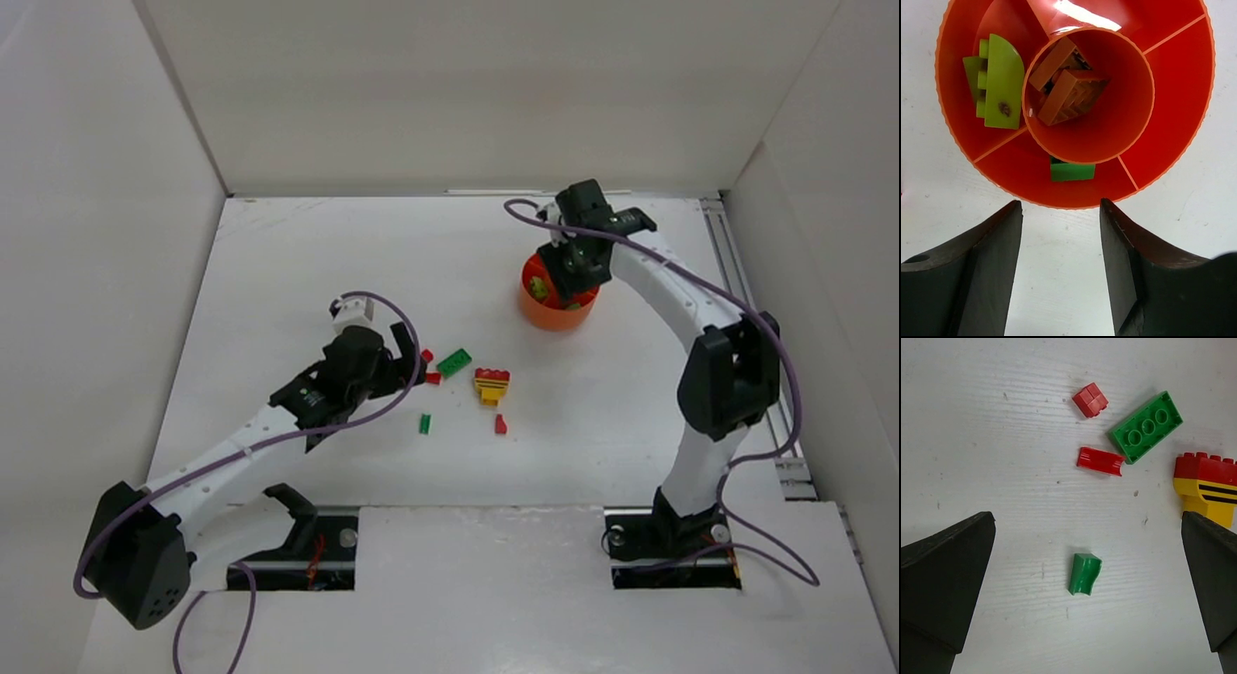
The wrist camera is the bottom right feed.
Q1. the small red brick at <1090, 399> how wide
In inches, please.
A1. 0.8

